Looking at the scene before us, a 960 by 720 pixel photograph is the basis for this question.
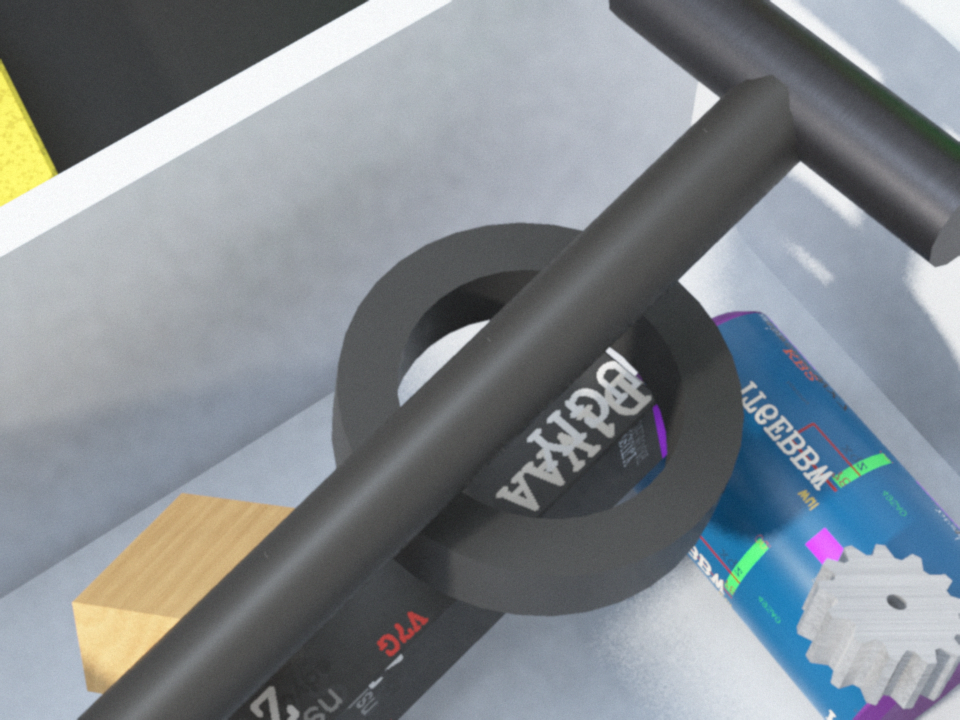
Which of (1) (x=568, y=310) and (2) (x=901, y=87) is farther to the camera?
(2) (x=901, y=87)

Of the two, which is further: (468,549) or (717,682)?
(717,682)

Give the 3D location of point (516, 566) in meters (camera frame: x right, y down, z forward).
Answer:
(0.009, 0.051, 0.498)

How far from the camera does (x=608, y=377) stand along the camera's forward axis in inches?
22.18

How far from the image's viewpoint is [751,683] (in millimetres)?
613

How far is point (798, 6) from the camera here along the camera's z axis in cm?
57.5

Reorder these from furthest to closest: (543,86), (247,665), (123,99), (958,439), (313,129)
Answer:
(123,99) > (958,439) > (543,86) > (313,129) > (247,665)

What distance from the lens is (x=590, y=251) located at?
0.481 metres

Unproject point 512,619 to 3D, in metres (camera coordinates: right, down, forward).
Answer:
(0.010, 0.080, 0.623)

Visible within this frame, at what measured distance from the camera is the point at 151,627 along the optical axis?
0.496 meters

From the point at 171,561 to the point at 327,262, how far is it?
0.115 m

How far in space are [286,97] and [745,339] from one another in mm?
165

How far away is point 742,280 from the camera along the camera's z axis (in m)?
0.681

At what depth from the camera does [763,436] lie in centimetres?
58.0

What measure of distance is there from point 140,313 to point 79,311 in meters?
0.023

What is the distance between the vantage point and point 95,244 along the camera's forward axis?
1.676 feet

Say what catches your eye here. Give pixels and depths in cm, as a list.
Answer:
- gear (883, 626): 52.1 cm

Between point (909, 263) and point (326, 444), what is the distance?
0.193 m
